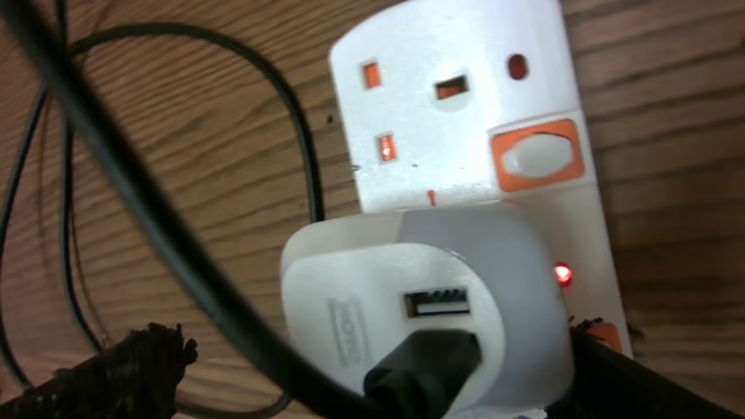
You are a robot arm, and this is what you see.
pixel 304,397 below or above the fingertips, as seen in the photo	below
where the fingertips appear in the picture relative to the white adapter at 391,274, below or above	below
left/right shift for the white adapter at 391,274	right 0.005 m
